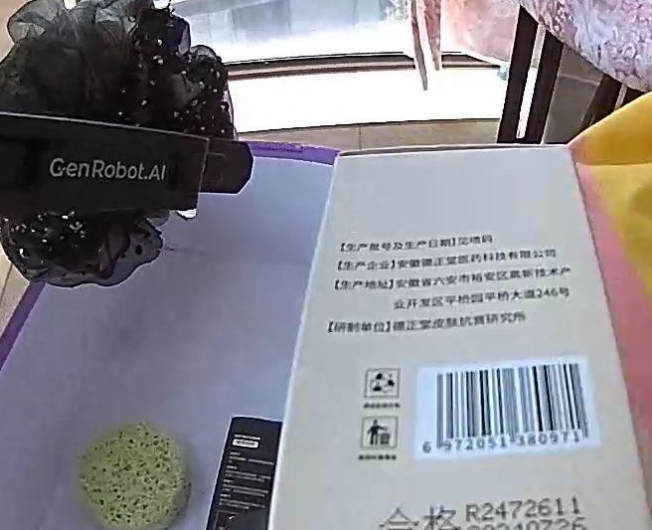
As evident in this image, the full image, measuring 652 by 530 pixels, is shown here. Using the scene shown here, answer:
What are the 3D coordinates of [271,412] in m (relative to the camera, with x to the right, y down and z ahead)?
(-0.038, 0.097, 0.401)

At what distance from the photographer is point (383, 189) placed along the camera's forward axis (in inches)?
4.91

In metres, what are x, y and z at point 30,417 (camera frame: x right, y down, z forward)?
(-0.193, 0.089, 0.350)

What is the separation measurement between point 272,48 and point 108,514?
116.4cm

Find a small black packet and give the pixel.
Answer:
[244, 474]

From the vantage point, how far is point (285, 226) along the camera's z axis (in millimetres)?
441

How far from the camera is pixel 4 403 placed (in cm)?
32.3

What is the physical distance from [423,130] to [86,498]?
1060 millimetres

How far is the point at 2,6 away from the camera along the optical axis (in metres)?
0.956

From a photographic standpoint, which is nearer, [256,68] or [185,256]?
[185,256]

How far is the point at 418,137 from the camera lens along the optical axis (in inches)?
49.31

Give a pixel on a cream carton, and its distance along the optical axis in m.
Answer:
(462, 407), 0.086 m

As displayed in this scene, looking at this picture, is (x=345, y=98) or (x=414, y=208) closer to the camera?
(x=414, y=208)

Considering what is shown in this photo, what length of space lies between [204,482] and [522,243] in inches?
13.32

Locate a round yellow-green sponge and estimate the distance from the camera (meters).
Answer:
(131, 479), 0.382 meters

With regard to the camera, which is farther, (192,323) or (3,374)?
(192,323)

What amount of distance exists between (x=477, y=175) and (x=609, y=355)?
0.050 meters

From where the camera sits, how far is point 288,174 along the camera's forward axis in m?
0.413

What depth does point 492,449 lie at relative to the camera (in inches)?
3.17

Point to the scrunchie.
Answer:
(64, 65)

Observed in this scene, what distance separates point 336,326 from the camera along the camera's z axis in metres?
0.102
